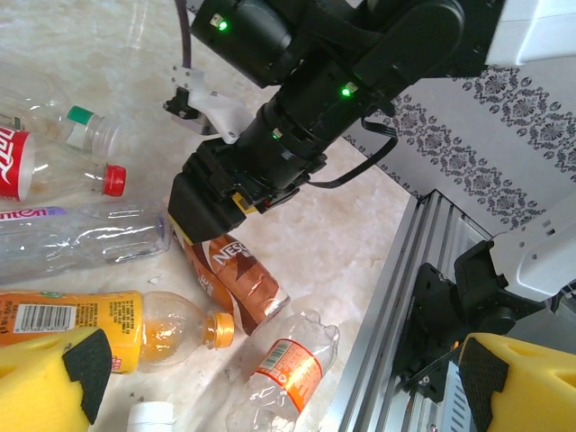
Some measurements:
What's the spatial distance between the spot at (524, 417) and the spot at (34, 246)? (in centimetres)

~30.9 cm

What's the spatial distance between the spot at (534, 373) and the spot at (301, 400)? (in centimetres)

~25.4 cm

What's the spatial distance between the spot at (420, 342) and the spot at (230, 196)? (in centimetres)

~32.8 cm

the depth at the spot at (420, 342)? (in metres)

~0.447 m

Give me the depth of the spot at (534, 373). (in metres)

~0.069 m

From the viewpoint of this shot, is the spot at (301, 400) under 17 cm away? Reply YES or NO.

NO

